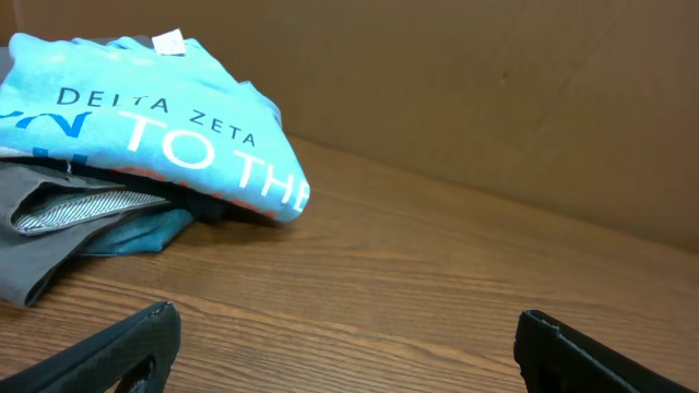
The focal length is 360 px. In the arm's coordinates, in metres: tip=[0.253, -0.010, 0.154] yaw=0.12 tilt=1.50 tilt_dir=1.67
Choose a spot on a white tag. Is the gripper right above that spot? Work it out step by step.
White tag: pixel (168, 43)
Spot straight below the gripper: below the image
Error right in the image ≈ -0.176 m
Error up in the image ≈ 0.301 m
Image right, in the arm's axes = (cos(yaw), sin(yaw)) = (cos(0.12), sin(0.12)) = (0.993, 0.120)
Image up, in the arm's axes = (-sin(yaw), cos(yaw)) = (-0.120, 0.993)
Move = error right × image right + error up × image up = -0.176 × (0.993, 0.120) + 0.301 × (-0.120, 0.993) = (-0.211, 0.278) m
Target = tip + move = (0.253, -0.010) + (-0.211, 0.278) = (0.042, 0.268) m
Length of the move = √((-0.211)² + 0.278²) = 0.349 m
Lined up (within 0.02 m)? 0.349 ≥ 0.02, so no
